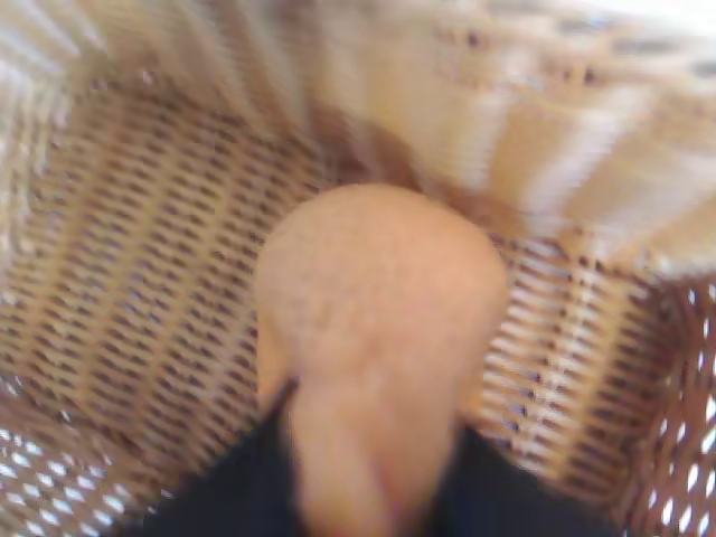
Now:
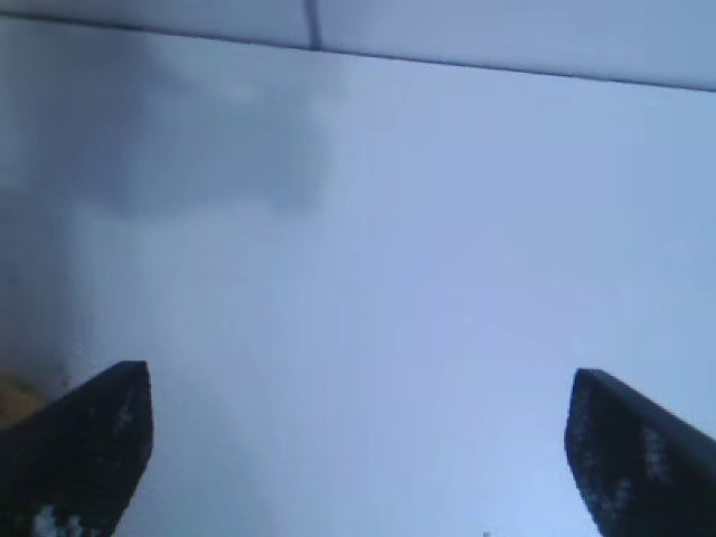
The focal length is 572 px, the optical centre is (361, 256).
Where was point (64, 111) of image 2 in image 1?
out of view
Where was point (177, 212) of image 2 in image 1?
out of view
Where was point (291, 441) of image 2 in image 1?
out of view
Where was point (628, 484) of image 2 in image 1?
on the gripper
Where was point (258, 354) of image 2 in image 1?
out of view
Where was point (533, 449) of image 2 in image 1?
out of view
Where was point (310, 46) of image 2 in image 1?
out of view
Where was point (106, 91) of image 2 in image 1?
out of view
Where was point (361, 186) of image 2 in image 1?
out of view
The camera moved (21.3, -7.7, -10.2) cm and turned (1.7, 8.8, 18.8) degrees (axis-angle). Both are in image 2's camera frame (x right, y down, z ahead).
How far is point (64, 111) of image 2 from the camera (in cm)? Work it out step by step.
Same point in image 1: out of view, so can't triangulate
Depth ≈ 29.8 cm
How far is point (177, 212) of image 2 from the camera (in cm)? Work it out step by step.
Same point in image 1: out of view, so can't triangulate
Depth ≈ 29.8 cm
